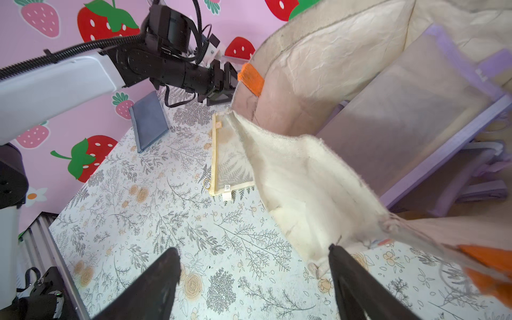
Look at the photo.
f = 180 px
The side offset from the fingertips to the lilac pouch at pixel (415,110) works out to 189 millimetres to the right.
To be level with the lilac pouch at pixel (415,110), the gripper must still advance 149 millimetres.
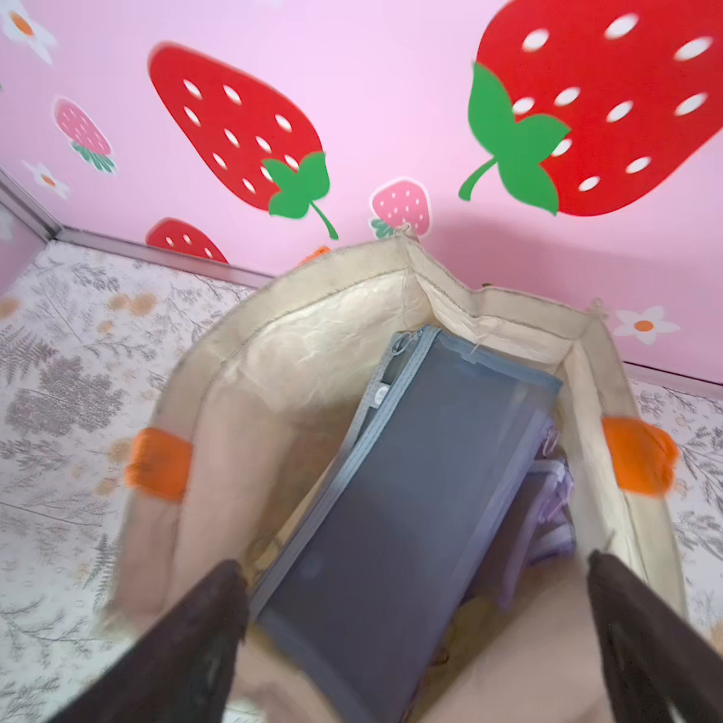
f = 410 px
The side offset from the fingertips to the canvas bag at pixel (325,314) works out to 72 millimetres to the left.
To be level with the canvas bag at pixel (325,314), the gripper must still advance 230 millimetres.
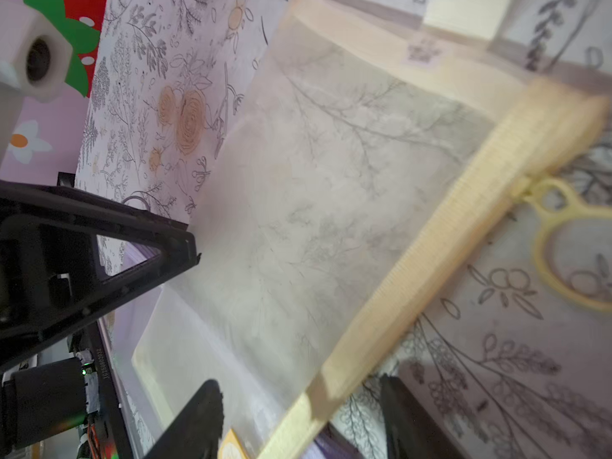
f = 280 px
The side offset from the fingertips to the pouch at pixel (337,208) works out to 14 millimetres to the right.
To be level with the pouch at pixel (337,208), the gripper must still advance 43 millimetres.
